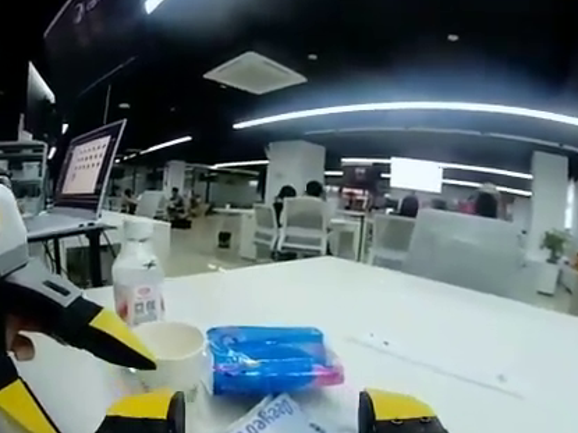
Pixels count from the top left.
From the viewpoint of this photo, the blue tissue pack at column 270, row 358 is 26.9 cm away.
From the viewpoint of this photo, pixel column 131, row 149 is 492.3 cm away.
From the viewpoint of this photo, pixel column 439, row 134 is 449.4 cm away.
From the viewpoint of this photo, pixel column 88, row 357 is 27.8 cm away.
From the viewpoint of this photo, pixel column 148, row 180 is 505.1 cm away.
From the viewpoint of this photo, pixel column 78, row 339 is 13.8 cm away.
